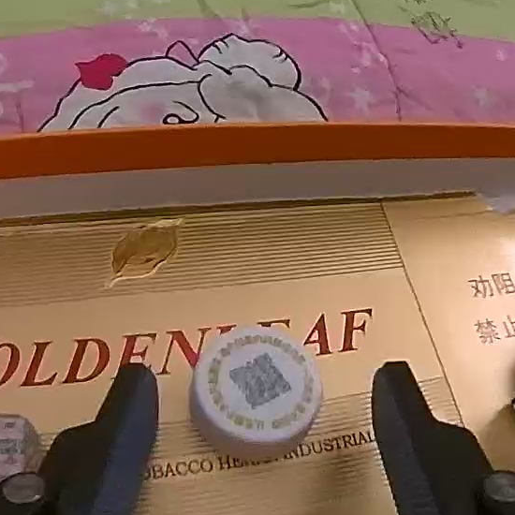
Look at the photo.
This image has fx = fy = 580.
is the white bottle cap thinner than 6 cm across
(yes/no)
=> yes
